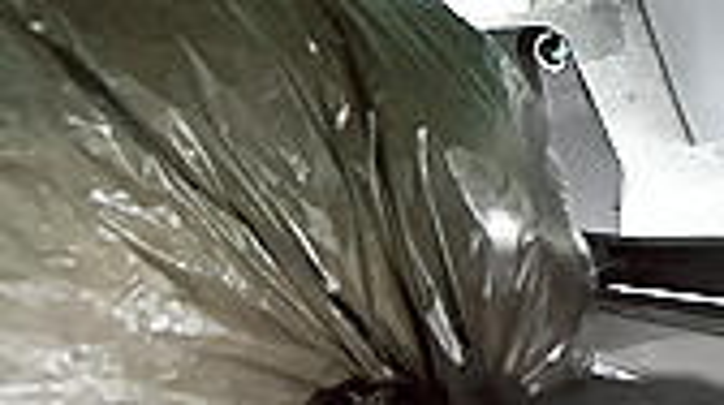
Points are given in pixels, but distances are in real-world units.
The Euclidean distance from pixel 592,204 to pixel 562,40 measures 0.236 meters.
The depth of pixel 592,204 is 0.558 meters.
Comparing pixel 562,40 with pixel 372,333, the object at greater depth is pixel 562,40.
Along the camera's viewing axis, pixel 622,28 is 0.984 meters out.
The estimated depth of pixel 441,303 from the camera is 0.133 meters.
